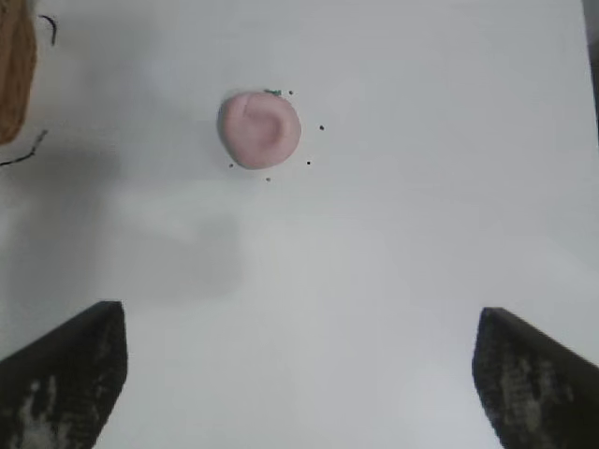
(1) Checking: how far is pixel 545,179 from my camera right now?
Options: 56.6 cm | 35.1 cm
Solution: 35.1 cm
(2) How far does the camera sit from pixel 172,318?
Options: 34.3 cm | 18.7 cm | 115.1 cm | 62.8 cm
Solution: 34.3 cm
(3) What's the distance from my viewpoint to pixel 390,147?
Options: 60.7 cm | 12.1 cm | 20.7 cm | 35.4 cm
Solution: 35.4 cm
